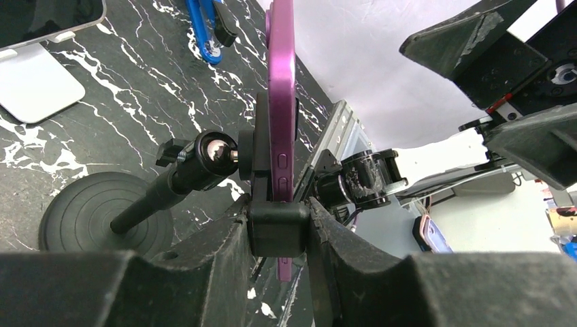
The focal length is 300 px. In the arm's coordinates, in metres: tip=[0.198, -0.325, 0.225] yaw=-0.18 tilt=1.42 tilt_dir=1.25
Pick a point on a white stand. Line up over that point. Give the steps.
White stand: at (41, 88)
Going straight down, the gripper lands at: (124, 256)
Offset right in the picture ≈ -0.111 m
Offset up in the picture ≈ 0.136 m
Picture right, in the arm's axes = (cos(yaw), sin(yaw)) = (cos(-0.18), sin(-0.18)) = (0.984, -0.179)
Picture up, in the arm's axes = (-sin(yaw), cos(yaw)) = (0.179, 0.984)
Move = offset right · picture right + offset up · picture up = -0.111 · (0.984, -0.179) + 0.136 · (0.179, 0.984) = (-0.085, 0.154) m
New position = tip + move = (0.198, -0.325) + (-0.085, 0.154) = (0.113, -0.171) m
Length of the move = √((-0.085)² + 0.154²) = 0.176 m
Lined up before moving (within 0.02 m)? 0.176 ≥ 0.02, so no
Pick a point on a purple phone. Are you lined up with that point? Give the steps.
Purple phone: at (279, 13)
Going straight down, the gripper lands at: (124, 256)
Offset right in the picture ≈ -0.053 m (measured in the arm's xy plane; from this camera angle, the point appears right of the landing spot)
Offset up in the picture ≈ 0.038 m
Picture right, in the arm's axes = (cos(yaw), sin(yaw)) = (cos(-0.18), sin(-0.18)) = (0.984, -0.179)
Picture up, in the arm's axes = (-sin(yaw), cos(yaw)) = (0.179, 0.984)
Move = offset right · picture right + offset up · picture up = -0.053 · (0.984, -0.179) + 0.038 · (0.179, 0.984) = (-0.045, 0.047) m
New position = tip + move = (0.198, -0.325) + (-0.045, 0.047) = (0.153, -0.278) m
Length of the move = √((-0.045)² + 0.047²) = 0.065 m
Lined up (within 0.02 m)? 0.065 ≥ 0.02, so no
